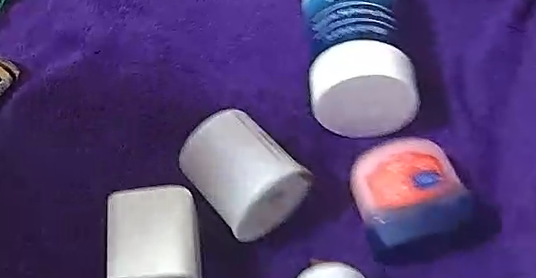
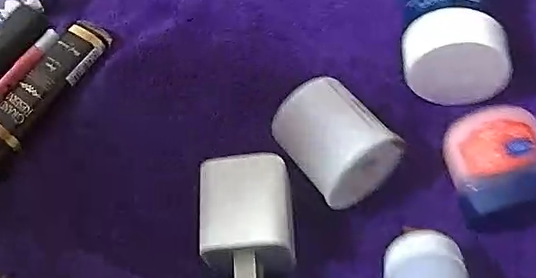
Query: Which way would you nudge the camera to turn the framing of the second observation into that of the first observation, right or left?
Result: right
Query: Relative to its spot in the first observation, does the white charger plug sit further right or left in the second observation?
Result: right
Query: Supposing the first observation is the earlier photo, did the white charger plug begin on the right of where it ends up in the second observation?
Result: no
